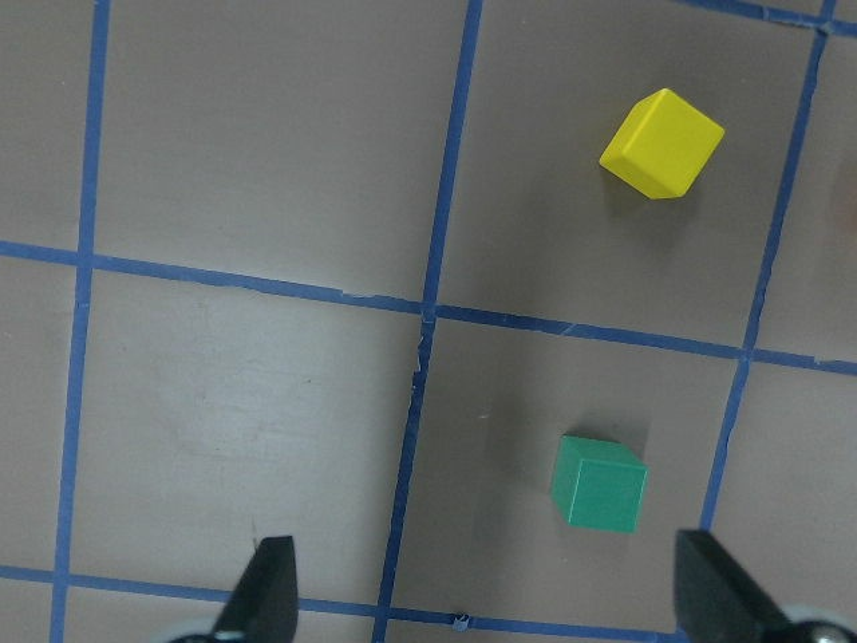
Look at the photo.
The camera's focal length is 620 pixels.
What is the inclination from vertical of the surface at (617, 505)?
89 degrees.
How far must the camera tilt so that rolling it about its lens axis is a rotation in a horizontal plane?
9 degrees.
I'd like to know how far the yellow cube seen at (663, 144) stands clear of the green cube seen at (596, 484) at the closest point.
18 cm.
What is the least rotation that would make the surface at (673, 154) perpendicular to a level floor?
89 degrees.
